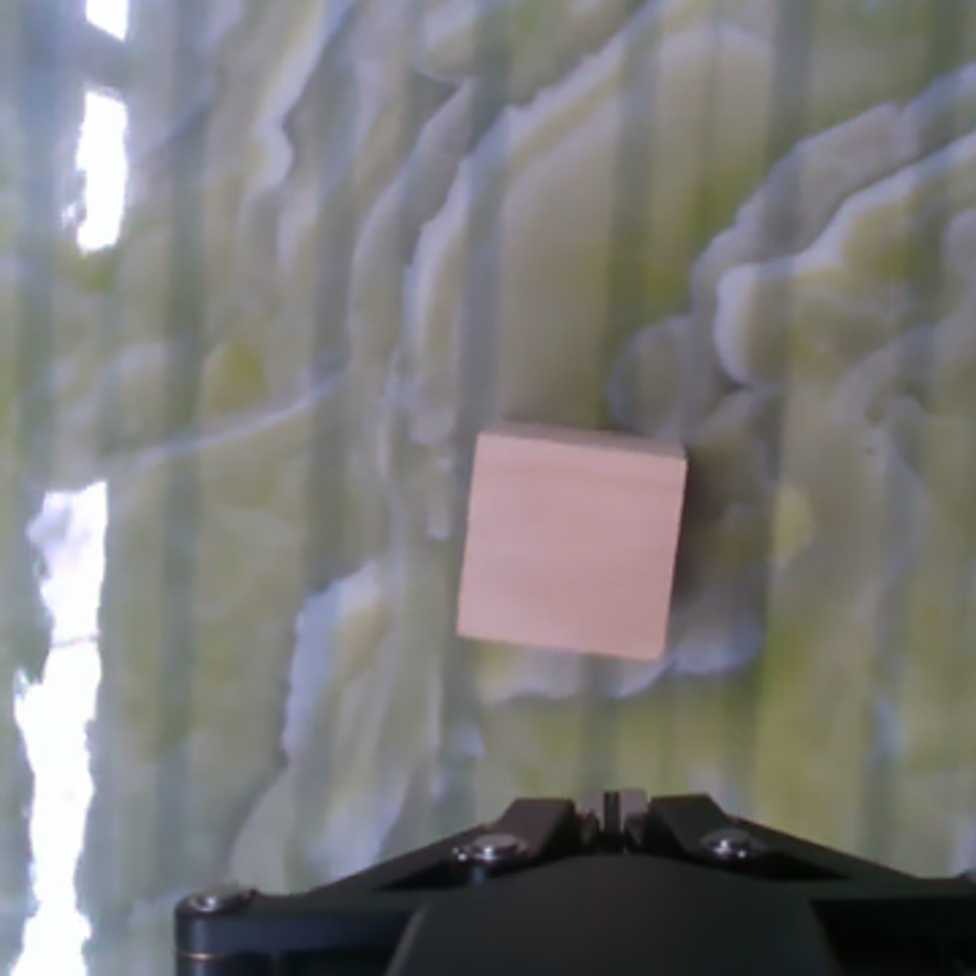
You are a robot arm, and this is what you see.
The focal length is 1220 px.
- the small light-tan wooden cube at pixel (578, 492), width
Give it in centimeters. Roughly is fine.
- The small light-tan wooden cube at pixel (578, 492): about 5 centimetres.
- What distance is the small light-tan wooden cube at pixel (578, 492) from the camera at? Give it in centimeters. Roughly is fine.
- It's about 29 centimetres away.
